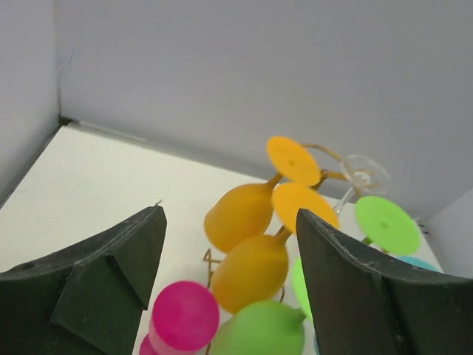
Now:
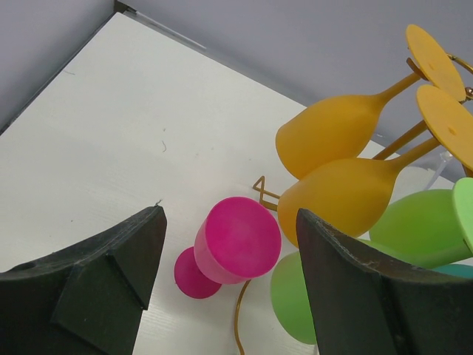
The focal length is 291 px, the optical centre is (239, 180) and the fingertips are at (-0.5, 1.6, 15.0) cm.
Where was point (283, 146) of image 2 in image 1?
[210, 229]
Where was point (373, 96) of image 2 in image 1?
[263, 184]
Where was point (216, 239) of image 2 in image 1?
[171, 319]
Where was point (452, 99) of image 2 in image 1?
[304, 188]
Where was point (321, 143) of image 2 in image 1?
[236, 225]
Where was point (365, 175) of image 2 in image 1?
[264, 249]
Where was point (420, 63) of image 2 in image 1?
[278, 167]
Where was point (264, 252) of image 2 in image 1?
[209, 322]
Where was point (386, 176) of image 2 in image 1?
[277, 248]
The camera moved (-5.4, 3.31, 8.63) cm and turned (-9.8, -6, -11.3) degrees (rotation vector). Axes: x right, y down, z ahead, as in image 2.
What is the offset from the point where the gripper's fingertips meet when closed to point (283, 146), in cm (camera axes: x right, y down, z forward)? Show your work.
Match in image 1: (210, 229)
Lens distortion: small
Without the rotation = (210, 229) rotated by (9.8, 6, 11.3) degrees = (237, 175)
Disparity in x = 237 − 283 = -46 px
Pixels from centre = 237 − 239 = -2 px
Depth = (focal length × move right − pixels from centre × move ahead) / disparity = (291 × (-5.4) − (-2) × 8.63) / (-46) = (-1571.4 − (-17.26)) / (-46) = -1554.14 / (-46) = 33.8 cm
Right of the camera = (x − centre x) × depth / focal length = (283 − 239) × 33.8 / 291 = 5.1 cm
Down from the camera = (y − centre y) × depth / focal length = (146 − 180) × 33.8 / 291 = -3.9 cm
Offset = (right, down, depth) − fingertips = (5.1, -3.9, 33.8) − (-0.5, 1.6, 15.0) = (5.6, -5.5, 18.8) cm
If I closed now, would that point be between the fingertips? no
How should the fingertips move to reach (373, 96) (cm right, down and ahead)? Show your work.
Match in image 1: (263, 184)
Lens distortion: small
Without the rotation = (263, 184) rotated by (9.8, 6, 11.3) degrees = (298, 142)
Disparity in x = 298 − 373 = -75 px
Pixels from centre = 298 − 239 = 59 px
Depth = (focal length × move right − pixels from centre × move ahead) / disparity = (291 × (-5.4) − 59 × 8.63) / (-75) = (-1571.4 − 509.17) / (-75) = -2080.57 / (-75) = 27.7 cm
Right of the camera ≈ 12.9 cm
Down from the camera ≈ -8.1 cm
Offset = (right, down, depth) − fingertips = (12.9, -8.1, 27.7) − (-0.5, 1.6, 15.0) = (13.4, -9.7, 12.7) cm
If I closed now, would that point be between the fingertips? no
